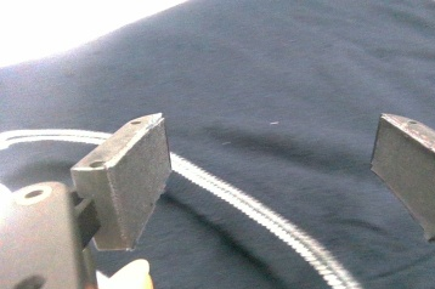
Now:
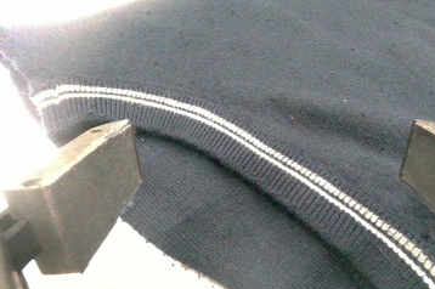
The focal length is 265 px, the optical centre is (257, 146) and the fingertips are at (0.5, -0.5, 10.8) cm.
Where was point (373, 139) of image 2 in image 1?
[297, 156]
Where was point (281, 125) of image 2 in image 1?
[216, 150]
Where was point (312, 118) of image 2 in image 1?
[244, 141]
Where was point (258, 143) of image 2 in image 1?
[190, 170]
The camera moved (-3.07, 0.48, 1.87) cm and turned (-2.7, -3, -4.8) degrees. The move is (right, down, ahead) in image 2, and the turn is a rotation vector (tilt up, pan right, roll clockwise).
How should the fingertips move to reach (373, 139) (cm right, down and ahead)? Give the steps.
In image 1: (297, 156)
Lens distortion: small
With the camera's turn undone = (297, 156) rotated by (2.7, 3, 4.8) degrees = (311, 147)
Shift in x = 311 - 373 = -62 px
Pixels from centre = 311 - 257 = 54 px
Depth = (focal length * move right - pixels from centre * move ahead) / shift = (265 * (-3.07) - 54 * 1.87) / (-62) = (-813.55 - 100.98) / (-62) = -914.53 / (-62) = 14.8 cm
Right of the camera = (x - centre x) * depth / focal length = (373 - 257) * 14.8 / 265 = 6.5 cm
Down from the camera = (y - centre y) * depth / focal length = (139 - 146) * 14.8 / 265 = -0.4 cm
Offset = (right, down, depth) - fingertips = (6.5, -0.4, 14.8) - (0.5, -0.5, 10.8) = (6.0, 0.1, 4.0) cm
Is that point where the fingertips would close? no
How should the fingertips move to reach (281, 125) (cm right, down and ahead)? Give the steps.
In image 1: (216, 150)
Lens distortion: small
With the camera's turn undone = (216, 150) rotated by (2.7, 3, 4.8) degrees = (230, 135)
Shift in x = 230 - 281 = -51 px
Pixels from centre = 230 - 257 = -27 px
Depth = (focal length * move right - pixels from centre * move ahead) / shift = (265 * (-3.07) - (-27) * 1.87) / (-51) = (-813.55 - (-50.49)) / (-51) = -763.06 / (-51) = 15.0 cm
Right of the camera = (x - centre x) * depth / focal length = (281 - 257) * 15.0 / 265 = 1.4 cm
Down from the camera = (y - centre y) * depth / focal length = (125 - 146) * 15.0 / 265 = -1.2 cm
Offset = (right, down, depth) - fingertips = (1.4, -1.2, 15.0) - (0.5, -0.5, 10.8) = (0.9, -0.7, 4.2) cm
Is that point where the fingertips would close? no
